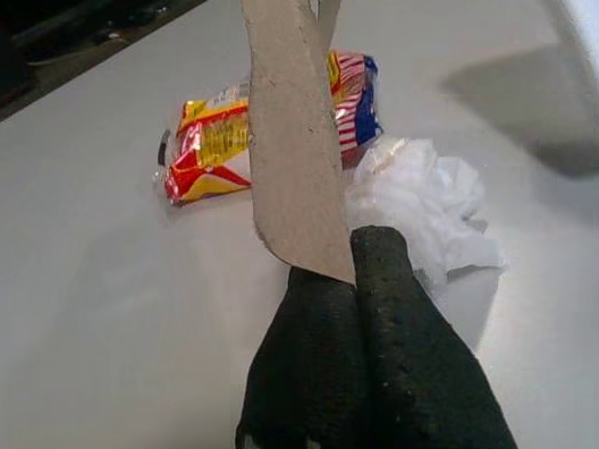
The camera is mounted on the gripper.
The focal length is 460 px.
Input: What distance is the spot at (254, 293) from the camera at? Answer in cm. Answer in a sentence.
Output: The depth is 18.5 cm.
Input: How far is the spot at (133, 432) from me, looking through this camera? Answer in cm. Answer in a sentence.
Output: The camera is 15.2 cm from the spot at (133, 432).
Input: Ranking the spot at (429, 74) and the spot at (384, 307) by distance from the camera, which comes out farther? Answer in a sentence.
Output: It would be the spot at (429, 74).
